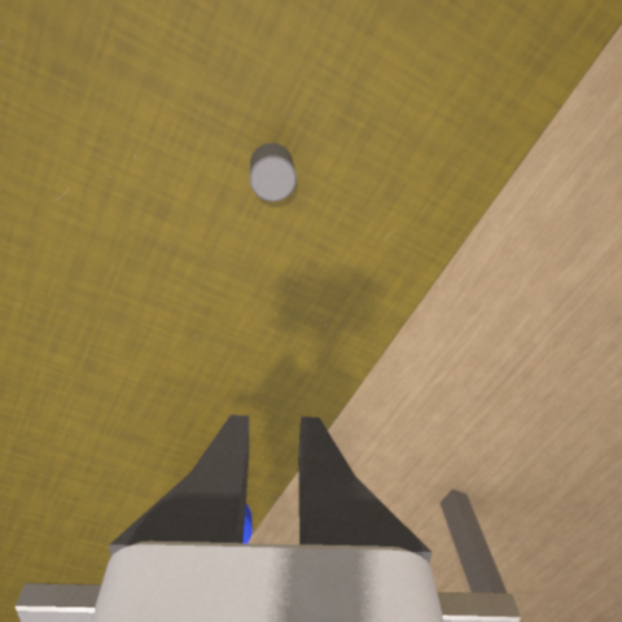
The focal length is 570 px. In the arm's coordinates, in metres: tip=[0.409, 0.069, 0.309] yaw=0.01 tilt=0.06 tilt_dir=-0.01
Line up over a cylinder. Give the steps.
Cylinder: at (272, 172)
Where the gripper would land: (261, 177)
Gap right in the picture ~ 0.008 m
Gap up in the picture ~ 0.003 m
Picture right, in the arm's axes = (cos(yaw), sin(yaw)) = (cos(0.01), sin(0.01)) = (1.000, 0.010)
Picture up, in the arm's axes = (-sin(yaw), cos(yaw)) = (-0.010, 1.000)
Move = gap right * picture right + gap up * picture up = 0.008 * (1.000, 0.010) + 0.003 * (-0.010, 1.000) = (0.008, 0.003) m
Target = tip + move = (0.409, 0.069) + (0.008, 0.003) = (0.417, 0.072) m
Length of the move = sqrt(0.008**2 + 0.003**2) = 0.009 m
Already lined up (within 0.02 m)? 0.009 < 0.02, so yes
